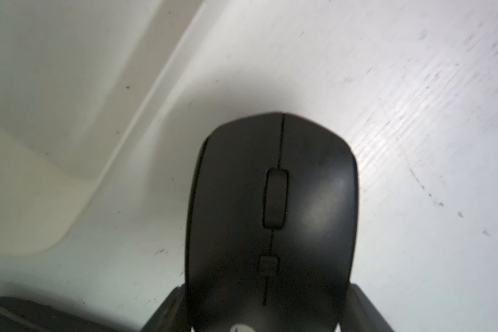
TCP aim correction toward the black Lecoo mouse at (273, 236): Right 0.1 cm; up 2.6 cm
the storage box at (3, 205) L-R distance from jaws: Left 13.4 cm
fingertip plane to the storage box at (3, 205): 3.9 cm
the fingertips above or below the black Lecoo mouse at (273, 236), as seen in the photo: Below
